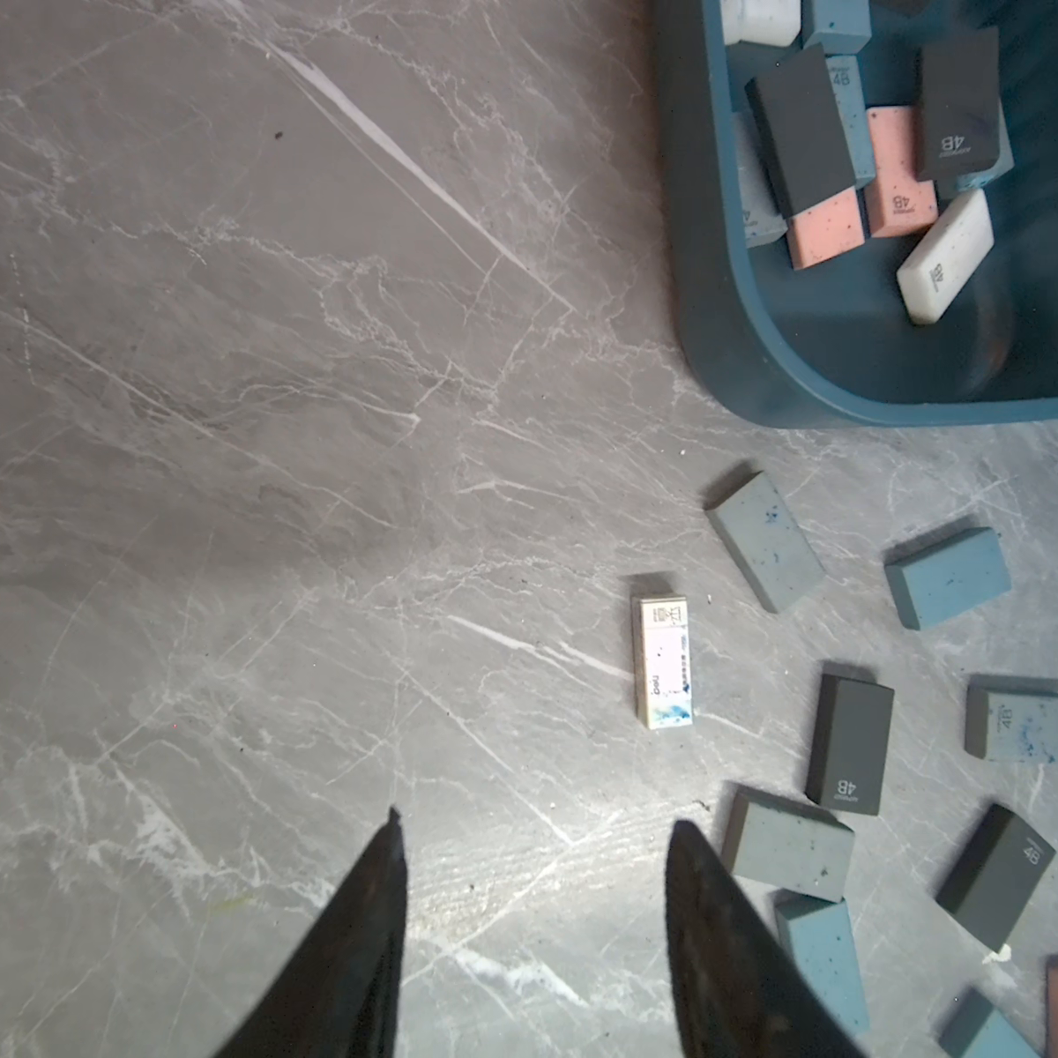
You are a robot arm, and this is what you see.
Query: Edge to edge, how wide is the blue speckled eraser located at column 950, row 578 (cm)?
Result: 2.7 centimeters.
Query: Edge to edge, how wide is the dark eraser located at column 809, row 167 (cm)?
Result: 2.8 centimeters.
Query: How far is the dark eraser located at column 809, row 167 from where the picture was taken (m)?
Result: 0.205 meters.
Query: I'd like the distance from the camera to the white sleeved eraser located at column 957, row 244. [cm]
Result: 22.5 centimeters.
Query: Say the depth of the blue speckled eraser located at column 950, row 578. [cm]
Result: 23.0 centimeters.
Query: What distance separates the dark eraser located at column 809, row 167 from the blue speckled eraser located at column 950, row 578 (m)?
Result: 0.153 meters.
